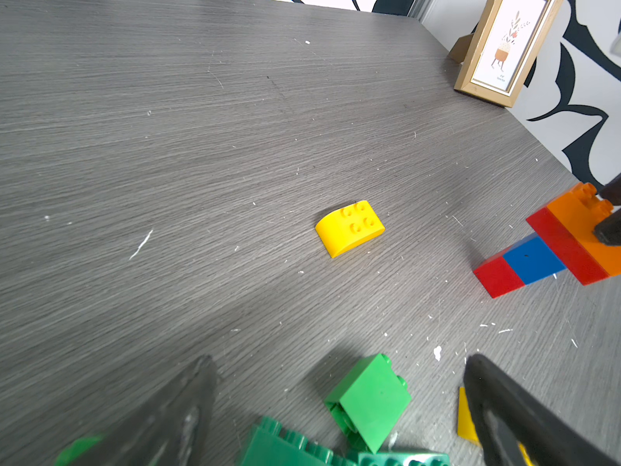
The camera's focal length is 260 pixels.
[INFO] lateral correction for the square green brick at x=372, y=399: right
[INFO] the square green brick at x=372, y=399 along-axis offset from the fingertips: 1.2 inches
